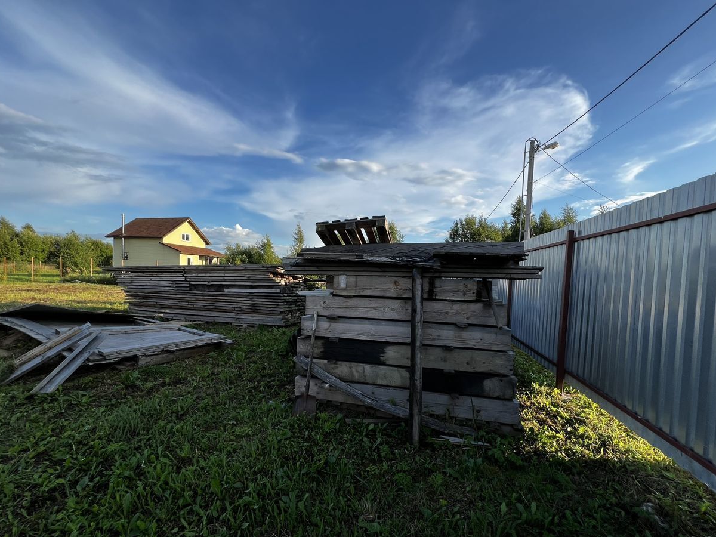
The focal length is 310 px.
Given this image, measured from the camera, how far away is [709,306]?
250 cm

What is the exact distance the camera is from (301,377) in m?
3.93

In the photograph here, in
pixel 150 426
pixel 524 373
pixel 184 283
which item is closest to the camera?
pixel 150 426

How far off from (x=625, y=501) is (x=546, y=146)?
15048mm

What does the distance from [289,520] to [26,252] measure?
157ft

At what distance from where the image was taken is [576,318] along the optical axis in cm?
465

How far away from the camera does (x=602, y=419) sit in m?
4.02

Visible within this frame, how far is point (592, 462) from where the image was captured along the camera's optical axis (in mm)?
3080

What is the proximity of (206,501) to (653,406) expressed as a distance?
4.27 metres

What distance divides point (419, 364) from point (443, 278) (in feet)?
3.33

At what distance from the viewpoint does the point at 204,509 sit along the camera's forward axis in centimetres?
240

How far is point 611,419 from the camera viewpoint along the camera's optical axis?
407 cm

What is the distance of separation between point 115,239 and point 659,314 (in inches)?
1519

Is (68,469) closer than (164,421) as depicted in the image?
Yes

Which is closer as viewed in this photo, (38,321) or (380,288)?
(380,288)

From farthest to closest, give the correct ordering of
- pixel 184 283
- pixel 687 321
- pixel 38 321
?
pixel 184 283 > pixel 38 321 > pixel 687 321

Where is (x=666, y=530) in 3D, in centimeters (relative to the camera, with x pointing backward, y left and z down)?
(-224, -227, 193)

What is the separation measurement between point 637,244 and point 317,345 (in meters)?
3.90

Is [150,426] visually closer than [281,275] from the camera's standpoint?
Yes

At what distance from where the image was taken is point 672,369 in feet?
9.33

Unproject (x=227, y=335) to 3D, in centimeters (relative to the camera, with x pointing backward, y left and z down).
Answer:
(-863, 368, 189)

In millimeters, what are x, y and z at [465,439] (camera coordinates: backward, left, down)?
(-3261, -1150, 1831)

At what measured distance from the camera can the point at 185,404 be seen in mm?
4040
